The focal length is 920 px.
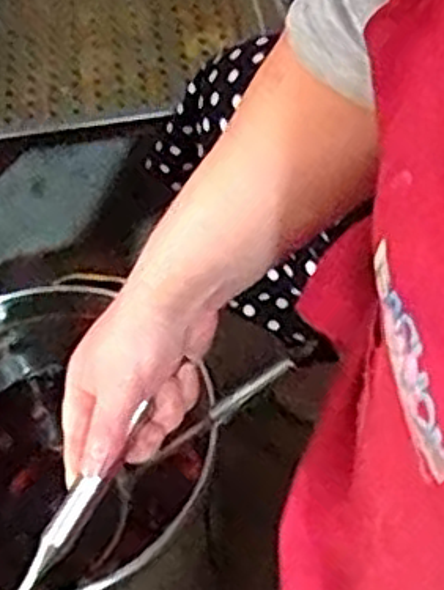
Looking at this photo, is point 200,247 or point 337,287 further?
point 337,287

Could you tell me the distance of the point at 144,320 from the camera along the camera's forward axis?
55.2cm

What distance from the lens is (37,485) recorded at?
3.070 feet

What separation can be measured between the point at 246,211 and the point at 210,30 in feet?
2.091

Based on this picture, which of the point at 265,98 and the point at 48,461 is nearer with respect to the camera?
the point at 265,98

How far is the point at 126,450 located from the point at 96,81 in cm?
60.8

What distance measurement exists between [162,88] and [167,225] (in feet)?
1.744

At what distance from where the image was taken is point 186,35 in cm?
109.9

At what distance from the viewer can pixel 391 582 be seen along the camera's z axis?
0.477 meters

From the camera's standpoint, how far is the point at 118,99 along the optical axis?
103.2 cm

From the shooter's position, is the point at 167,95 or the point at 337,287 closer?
the point at 337,287

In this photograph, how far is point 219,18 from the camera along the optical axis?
1108 mm

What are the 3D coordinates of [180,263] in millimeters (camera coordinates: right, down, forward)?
(-25, -19, 543)

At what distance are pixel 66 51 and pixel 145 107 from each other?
158 mm

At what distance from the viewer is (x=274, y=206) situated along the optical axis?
518mm

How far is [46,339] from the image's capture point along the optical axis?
100.5 cm

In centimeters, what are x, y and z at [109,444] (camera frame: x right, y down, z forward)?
(-6.7, 8.9, 55.9)

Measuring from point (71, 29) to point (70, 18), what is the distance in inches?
0.95

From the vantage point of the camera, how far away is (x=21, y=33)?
1.123 meters

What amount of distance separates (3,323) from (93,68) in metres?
0.332

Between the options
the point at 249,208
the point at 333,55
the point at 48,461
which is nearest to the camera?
the point at 333,55

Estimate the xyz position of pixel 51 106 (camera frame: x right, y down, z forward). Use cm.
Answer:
(-19.5, -21.5, 103.1)

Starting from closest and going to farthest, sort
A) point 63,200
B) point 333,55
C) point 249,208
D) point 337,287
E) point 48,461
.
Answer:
point 333,55, point 249,208, point 337,287, point 48,461, point 63,200
